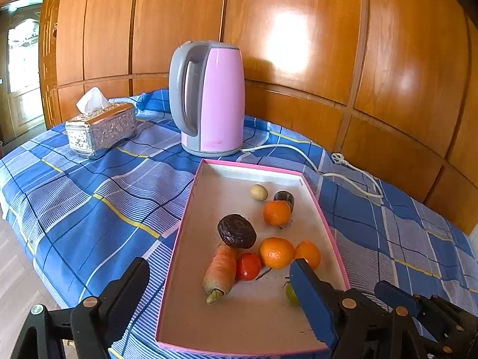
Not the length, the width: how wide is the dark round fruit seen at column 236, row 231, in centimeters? It's about 4.4 cm across.
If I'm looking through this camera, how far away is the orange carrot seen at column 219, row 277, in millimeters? Roughly 182 mm from the viewpoint.
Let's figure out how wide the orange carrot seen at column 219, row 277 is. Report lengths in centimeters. About 2.8 cm across.
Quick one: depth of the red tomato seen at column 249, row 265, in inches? It's about 8.0 in away.
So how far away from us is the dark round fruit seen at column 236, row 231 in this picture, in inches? 8.3 in or so.
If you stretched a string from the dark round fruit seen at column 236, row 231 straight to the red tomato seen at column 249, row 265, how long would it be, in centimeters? Best guess: 3.7 cm.
